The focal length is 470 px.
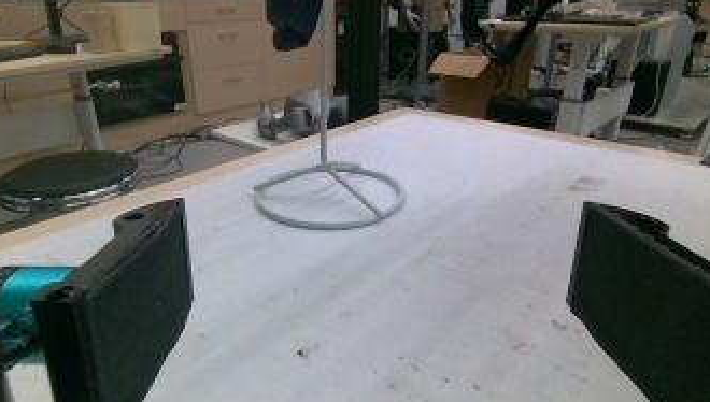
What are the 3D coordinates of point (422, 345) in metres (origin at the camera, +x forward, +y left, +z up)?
(0.254, -0.036, -0.078)

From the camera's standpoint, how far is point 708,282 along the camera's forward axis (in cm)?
6.7

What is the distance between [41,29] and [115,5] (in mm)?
996

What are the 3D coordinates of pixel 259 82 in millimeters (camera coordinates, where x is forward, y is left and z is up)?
(3204, 664, 818)

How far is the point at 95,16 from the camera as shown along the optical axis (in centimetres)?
140.3

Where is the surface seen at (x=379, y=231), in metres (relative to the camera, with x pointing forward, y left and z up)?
(0.374, -0.019, -0.024)

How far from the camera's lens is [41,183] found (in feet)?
3.385

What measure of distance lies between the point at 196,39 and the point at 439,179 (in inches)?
106.20

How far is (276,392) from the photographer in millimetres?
222

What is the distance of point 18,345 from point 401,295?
24.9cm

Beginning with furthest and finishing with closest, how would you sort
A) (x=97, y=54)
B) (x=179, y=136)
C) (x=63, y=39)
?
(x=179, y=136) → (x=63, y=39) → (x=97, y=54)

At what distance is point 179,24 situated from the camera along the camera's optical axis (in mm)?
2666

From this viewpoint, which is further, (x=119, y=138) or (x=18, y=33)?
(x=119, y=138)

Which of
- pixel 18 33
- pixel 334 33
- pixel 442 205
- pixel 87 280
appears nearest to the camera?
pixel 87 280

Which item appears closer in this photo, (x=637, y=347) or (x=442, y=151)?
(x=637, y=347)

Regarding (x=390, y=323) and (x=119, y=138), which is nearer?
(x=390, y=323)

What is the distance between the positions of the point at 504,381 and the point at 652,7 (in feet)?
6.128

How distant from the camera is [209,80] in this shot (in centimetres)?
291.8

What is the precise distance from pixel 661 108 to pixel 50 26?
3.539m

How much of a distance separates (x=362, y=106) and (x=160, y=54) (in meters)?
0.723

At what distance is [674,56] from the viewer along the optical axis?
3.078 m

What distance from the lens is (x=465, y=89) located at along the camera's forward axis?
2.262 metres

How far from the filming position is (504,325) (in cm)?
26.9
